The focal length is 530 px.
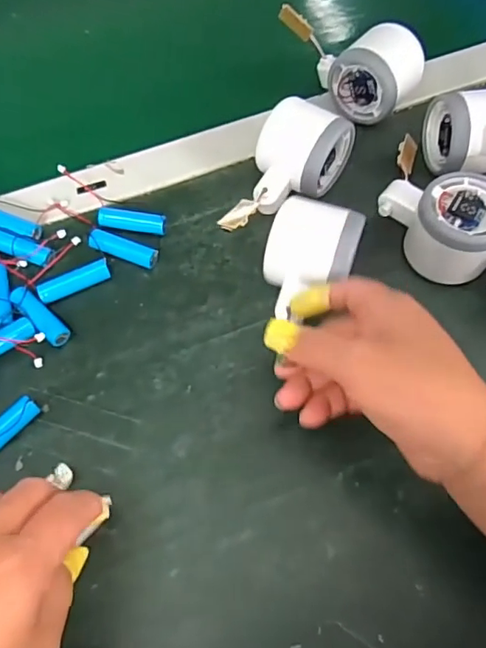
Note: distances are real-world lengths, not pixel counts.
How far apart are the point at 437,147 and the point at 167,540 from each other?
34.1cm

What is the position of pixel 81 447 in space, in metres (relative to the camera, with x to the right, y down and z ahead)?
(-0.100, 0.077, 0.326)

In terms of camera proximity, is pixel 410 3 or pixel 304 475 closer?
pixel 304 475

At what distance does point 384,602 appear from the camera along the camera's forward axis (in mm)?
284

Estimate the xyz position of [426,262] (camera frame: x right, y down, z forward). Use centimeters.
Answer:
(12.3, -4.1, 35.9)

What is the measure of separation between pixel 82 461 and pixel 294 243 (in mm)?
189

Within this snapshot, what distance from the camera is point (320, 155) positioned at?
368mm

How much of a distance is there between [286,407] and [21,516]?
0.463 ft

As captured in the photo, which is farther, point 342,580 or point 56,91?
point 56,91

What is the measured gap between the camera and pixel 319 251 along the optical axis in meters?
0.330

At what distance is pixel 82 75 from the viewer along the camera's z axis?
569 mm

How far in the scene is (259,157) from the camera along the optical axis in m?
0.392

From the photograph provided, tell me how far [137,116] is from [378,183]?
0.331 meters

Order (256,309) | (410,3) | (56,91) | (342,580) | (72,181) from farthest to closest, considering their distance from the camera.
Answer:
(410,3) → (56,91) → (72,181) → (256,309) → (342,580)

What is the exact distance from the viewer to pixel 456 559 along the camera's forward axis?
29.2cm

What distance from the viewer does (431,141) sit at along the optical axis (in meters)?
0.415

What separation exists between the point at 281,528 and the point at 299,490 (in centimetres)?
2.4

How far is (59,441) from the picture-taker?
32.8cm

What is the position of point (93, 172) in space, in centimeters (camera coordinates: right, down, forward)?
(-11.9, -12.0, 41.7)

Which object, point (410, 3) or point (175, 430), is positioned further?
point (410, 3)

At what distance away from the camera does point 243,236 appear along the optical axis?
39.9 cm

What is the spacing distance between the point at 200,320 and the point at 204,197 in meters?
0.105

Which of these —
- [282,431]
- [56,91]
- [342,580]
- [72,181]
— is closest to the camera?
[342,580]
